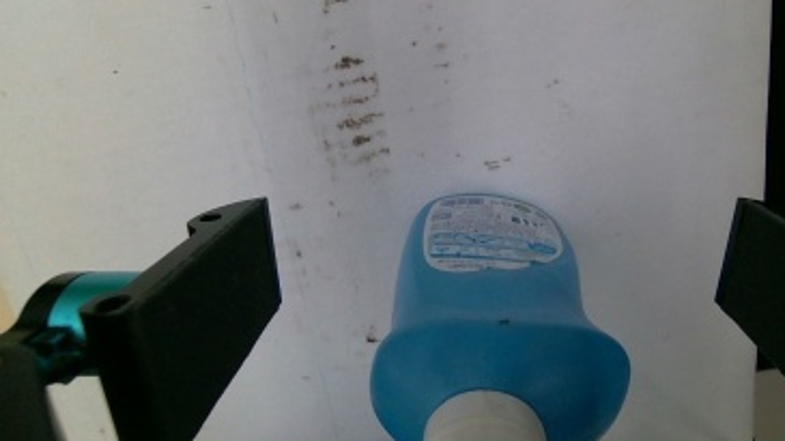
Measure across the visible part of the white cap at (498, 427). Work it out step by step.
Real size ≈ 2.9 cm
Opposite edges: (426, 427), (540, 427)
Size in the image = 540 - 426 = 114 px
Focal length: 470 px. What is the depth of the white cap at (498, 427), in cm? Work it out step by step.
Depth = focal length · real size / size in the image = 470 · 2.9 / 114 = 12.0 cm
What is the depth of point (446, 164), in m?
0.28
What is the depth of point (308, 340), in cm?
32.0
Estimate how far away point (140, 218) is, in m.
0.30
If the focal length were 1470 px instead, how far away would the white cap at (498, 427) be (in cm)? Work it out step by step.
Depth = focal length · real size / size in the image = 1470 · 2.9 / 114 = 37.4 cm
